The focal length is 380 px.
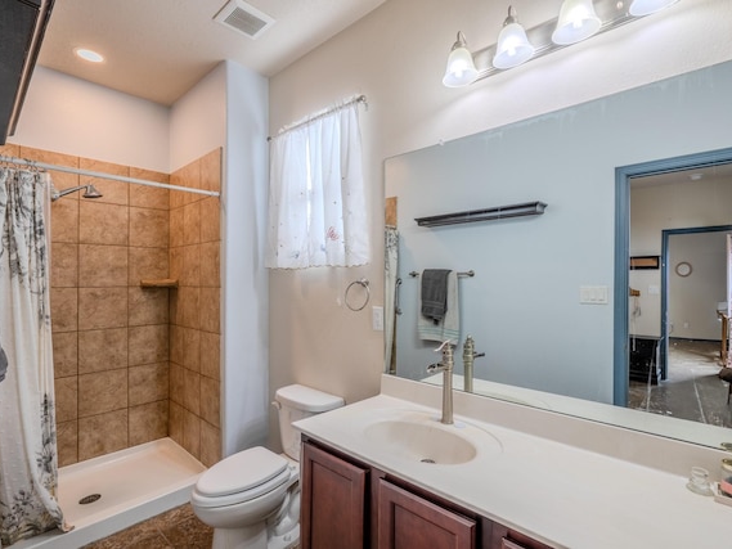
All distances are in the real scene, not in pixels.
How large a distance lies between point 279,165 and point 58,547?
89.8 inches

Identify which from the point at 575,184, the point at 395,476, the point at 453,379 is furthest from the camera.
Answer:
the point at 453,379

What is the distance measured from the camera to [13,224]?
70.3 inches

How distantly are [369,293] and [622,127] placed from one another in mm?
1223

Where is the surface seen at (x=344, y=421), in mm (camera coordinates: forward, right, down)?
(1447, -85, 561)

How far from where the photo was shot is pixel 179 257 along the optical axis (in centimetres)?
290

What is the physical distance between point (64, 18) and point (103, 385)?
229 cm

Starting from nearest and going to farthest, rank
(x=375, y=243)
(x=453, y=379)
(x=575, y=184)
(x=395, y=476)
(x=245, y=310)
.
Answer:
1. (x=395, y=476)
2. (x=575, y=184)
3. (x=453, y=379)
4. (x=375, y=243)
5. (x=245, y=310)

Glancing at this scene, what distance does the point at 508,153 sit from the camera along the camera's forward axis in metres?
1.46

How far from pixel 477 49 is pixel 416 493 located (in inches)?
63.3

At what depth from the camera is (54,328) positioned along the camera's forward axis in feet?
8.31

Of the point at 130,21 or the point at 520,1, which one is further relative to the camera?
the point at 130,21

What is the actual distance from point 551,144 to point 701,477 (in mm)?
1073

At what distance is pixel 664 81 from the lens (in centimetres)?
113

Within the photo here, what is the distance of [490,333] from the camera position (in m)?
1.51

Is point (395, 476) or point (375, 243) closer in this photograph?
point (395, 476)

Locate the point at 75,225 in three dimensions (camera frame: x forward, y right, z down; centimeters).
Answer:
(261, -202, -34)

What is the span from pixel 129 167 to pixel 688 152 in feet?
10.8

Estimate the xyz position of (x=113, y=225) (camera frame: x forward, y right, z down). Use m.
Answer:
(2.78, -1.86, -0.36)

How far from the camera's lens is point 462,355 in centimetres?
157

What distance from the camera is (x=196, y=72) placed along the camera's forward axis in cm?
253

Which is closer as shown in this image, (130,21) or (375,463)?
(375,463)

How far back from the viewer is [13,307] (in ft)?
5.82
